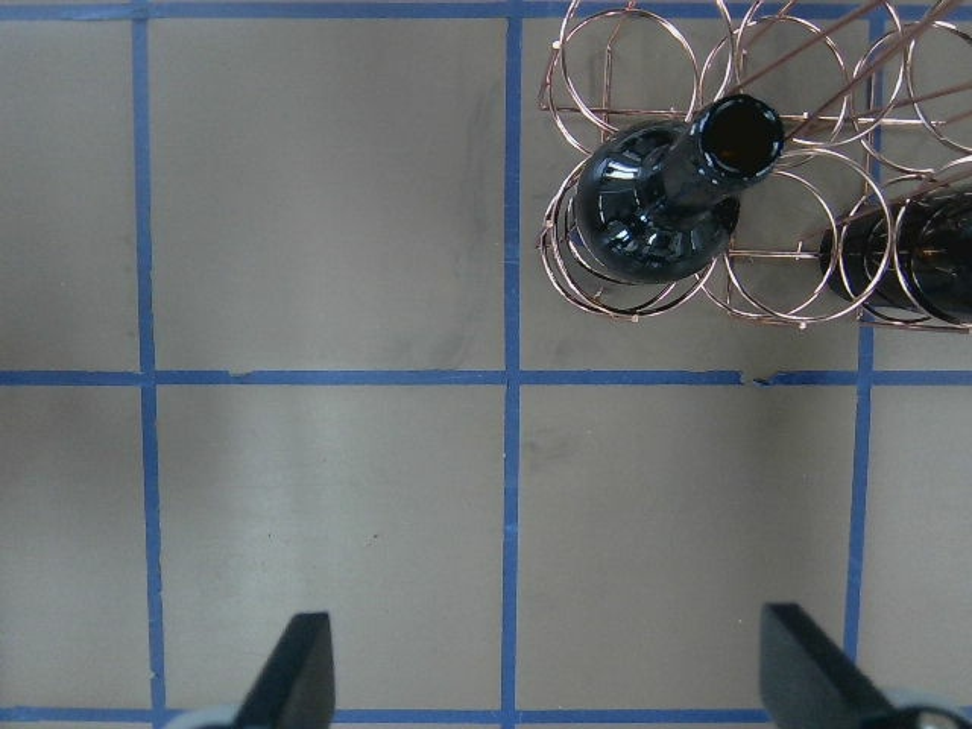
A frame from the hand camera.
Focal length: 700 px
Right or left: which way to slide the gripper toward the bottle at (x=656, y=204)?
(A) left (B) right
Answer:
(B)
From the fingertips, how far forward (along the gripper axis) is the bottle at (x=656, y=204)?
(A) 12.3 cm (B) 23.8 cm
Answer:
(A)
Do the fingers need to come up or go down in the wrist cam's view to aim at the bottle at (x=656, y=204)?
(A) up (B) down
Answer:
(A)
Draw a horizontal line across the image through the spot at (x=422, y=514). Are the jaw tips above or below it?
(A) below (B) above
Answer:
(A)
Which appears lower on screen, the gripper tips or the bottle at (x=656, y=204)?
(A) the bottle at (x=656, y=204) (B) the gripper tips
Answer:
(B)
